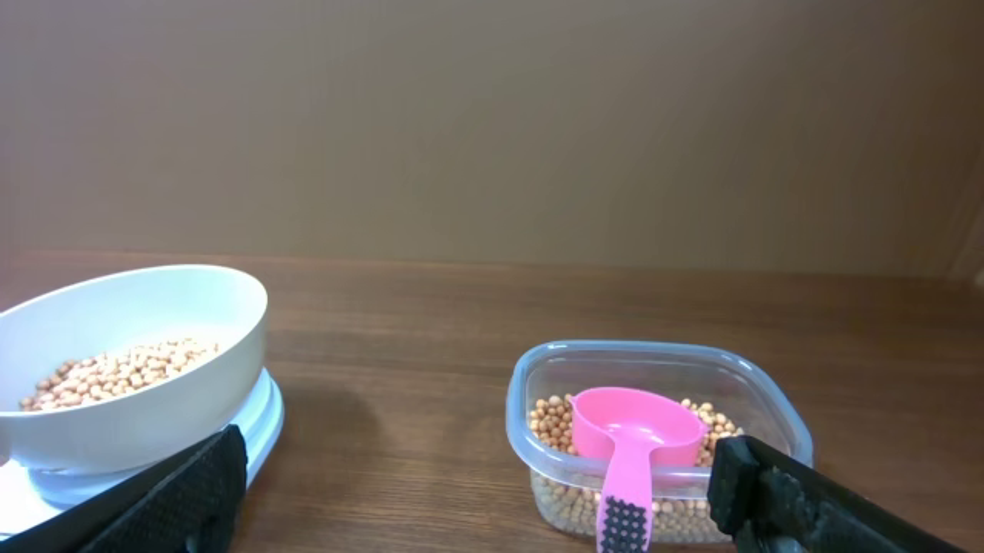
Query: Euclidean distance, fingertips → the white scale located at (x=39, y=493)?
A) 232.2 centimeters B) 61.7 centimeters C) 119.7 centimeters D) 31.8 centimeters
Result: D
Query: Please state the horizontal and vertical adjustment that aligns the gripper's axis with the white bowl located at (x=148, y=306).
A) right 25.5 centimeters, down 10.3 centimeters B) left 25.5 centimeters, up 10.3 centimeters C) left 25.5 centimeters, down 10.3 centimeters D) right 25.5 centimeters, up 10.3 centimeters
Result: C
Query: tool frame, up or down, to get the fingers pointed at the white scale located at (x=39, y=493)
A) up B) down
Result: B
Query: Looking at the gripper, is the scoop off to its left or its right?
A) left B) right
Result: B
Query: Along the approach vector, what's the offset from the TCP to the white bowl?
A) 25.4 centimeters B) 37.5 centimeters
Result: A
